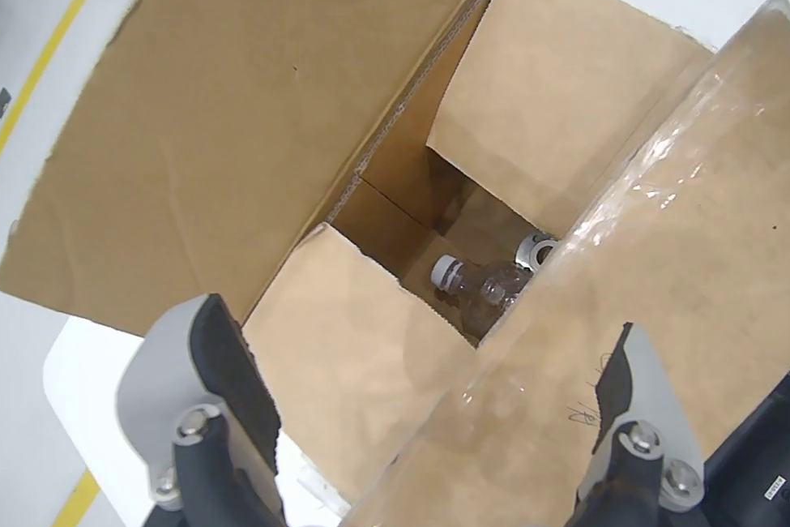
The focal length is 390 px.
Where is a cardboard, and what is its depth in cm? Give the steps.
Pixel: (742, 224)
Endpoints: (552, 255), (745, 415)
Span in the image = sqrt((745 - 552)^2 + (415 - 255)^2) = 251 px
True span: about 10.7 cm
Depth = focal length * true span / span in the image = 390 * 10.7 / 251 = 16.6 cm
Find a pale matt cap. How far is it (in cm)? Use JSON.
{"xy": [446, 263], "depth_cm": 35.0}
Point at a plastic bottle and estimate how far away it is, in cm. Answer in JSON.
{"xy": [486, 290], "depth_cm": 32.8}
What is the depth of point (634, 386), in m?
0.092
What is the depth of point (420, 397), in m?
0.206
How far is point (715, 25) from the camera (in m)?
0.315
